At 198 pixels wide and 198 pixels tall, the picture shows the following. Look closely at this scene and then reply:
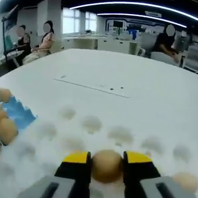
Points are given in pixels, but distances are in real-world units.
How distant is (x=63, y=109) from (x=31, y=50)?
2.552 m

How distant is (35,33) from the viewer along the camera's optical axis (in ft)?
10.915

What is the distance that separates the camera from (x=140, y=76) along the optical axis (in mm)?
409

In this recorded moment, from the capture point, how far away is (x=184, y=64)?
1.734m

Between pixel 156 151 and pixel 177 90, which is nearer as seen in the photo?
pixel 156 151

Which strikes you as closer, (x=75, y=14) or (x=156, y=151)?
(x=156, y=151)

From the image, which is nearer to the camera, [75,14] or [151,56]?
[151,56]

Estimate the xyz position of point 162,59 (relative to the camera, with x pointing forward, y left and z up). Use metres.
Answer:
(1.475, -1.017, 0.643)

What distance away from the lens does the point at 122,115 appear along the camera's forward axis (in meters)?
0.232

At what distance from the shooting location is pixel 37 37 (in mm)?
3480

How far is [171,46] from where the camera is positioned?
152.3 centimetres

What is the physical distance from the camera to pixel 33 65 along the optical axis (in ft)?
1.909

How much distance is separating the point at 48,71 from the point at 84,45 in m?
3.087

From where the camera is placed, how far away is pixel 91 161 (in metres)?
0.100

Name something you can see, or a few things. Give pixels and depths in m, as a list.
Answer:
- white dimpled tray [95,128]: 0.185 m
- smooth brown egg [106,165]: 0.091 m

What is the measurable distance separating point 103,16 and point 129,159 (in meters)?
6.769

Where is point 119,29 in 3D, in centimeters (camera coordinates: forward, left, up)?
(466.1, -98.7, 351.7)

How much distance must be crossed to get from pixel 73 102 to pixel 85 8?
21.094 ft
